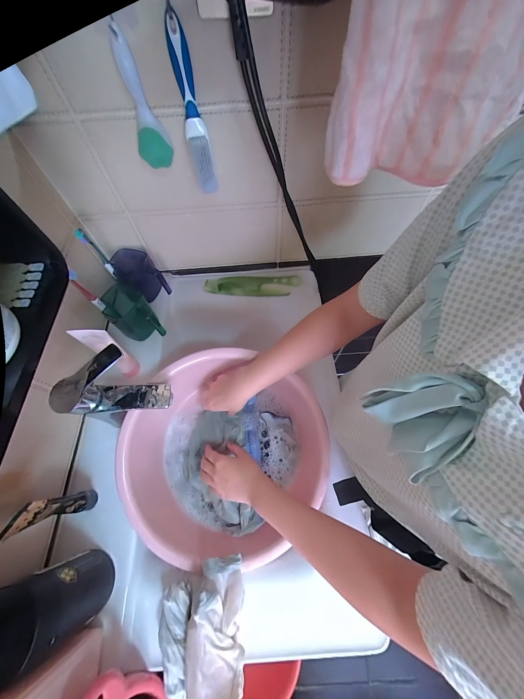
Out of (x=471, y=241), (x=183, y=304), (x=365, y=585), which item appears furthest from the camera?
(x=183, y=304)

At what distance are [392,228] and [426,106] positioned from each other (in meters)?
0.384

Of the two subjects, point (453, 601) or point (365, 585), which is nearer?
point (453, 601)

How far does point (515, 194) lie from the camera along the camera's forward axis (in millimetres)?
152

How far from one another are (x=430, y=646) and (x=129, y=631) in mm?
410

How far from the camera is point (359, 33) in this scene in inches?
7.29

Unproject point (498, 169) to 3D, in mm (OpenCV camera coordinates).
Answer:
(146, -111, 154)

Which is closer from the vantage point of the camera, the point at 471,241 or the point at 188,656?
the point at 471,241

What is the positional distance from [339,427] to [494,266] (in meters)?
0.292

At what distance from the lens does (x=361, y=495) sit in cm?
35.4

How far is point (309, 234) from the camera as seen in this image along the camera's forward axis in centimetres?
55.8

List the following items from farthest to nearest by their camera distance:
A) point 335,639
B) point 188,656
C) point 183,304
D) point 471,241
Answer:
1. point 183,304
2. point 335,639
3. point 188,656
4. point 471,241

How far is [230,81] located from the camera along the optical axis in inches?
15.40

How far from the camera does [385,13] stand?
17.4 centimetres

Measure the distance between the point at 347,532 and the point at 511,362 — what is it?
28.2 cm

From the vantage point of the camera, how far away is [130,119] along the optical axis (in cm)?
36.6

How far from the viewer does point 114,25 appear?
0.938 feet

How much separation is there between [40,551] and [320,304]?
0.682 metres

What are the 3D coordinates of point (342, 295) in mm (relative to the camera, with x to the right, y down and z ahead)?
(120, -80, 370)

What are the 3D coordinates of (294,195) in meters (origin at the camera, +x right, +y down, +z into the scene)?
(0.063, -0.298, 0.481)

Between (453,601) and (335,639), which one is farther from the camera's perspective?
(335,639)

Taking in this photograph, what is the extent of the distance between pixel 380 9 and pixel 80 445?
63.3 centimetres

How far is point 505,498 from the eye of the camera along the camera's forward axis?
15.2cm
